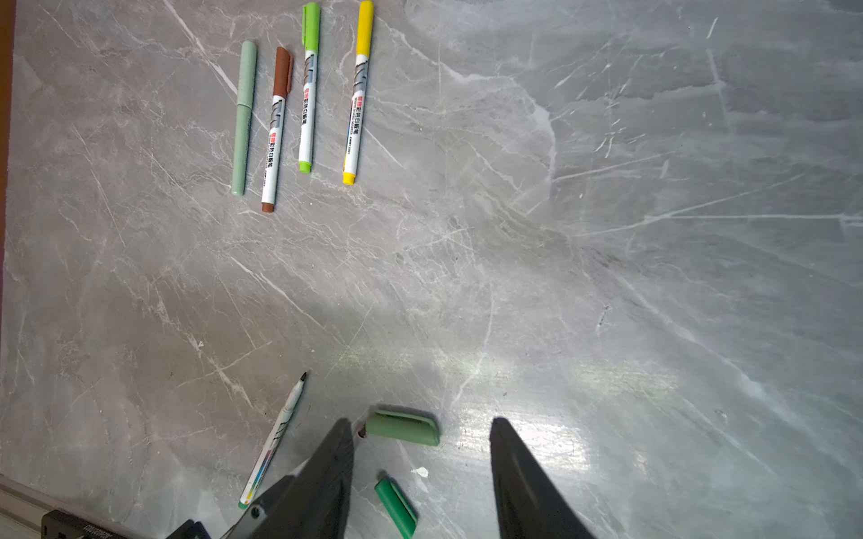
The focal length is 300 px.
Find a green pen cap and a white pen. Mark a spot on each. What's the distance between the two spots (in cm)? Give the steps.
Green pen cap: at (307, 34), depth ≈ 27.1 cm
White pen: at (277, 433), depth ≈ 26.7 cm
Difference across the image ≈ 33.2 cm
Depth difference = 27.1 - 26.7 = 0.4 cm
Straight-line distance = sqrt(difference across the image^2 + depth difference^2) = sqrt(33.2^2 + 0.4^2) = 33.2 cm
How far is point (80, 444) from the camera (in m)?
0.369
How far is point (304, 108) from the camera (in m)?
0.268
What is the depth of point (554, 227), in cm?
21.0
